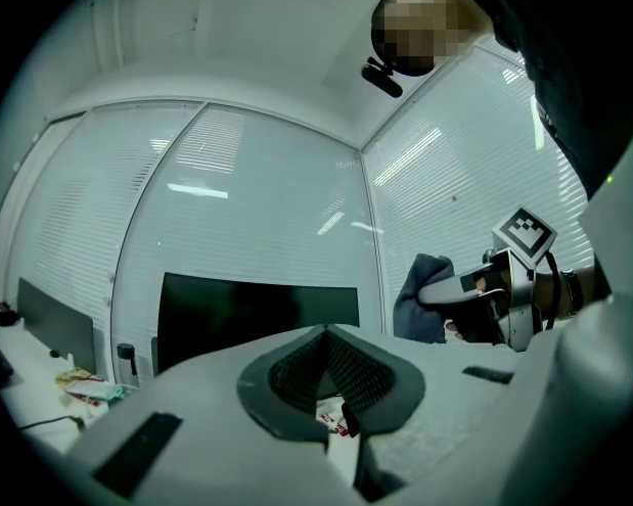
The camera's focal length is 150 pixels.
From the viewpoint of this photo, the cloth located at (417, 302) is 17.2 centimetres away.
In this image, the depth of the spot at pixel (399, 161) is roughly 83.1 centimetres.
The photo places the spot at pixel (276, 141) at a depth of 84.3 centimetres.
From the lens, the spot at pixel (287, 258) is about 68.7 centimetres away.
